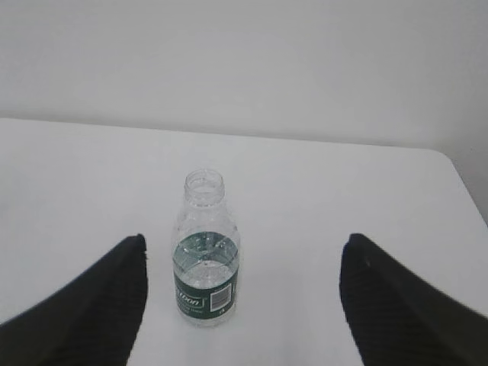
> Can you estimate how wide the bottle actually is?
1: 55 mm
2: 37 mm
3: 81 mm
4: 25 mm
1
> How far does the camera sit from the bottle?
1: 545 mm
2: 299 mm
2
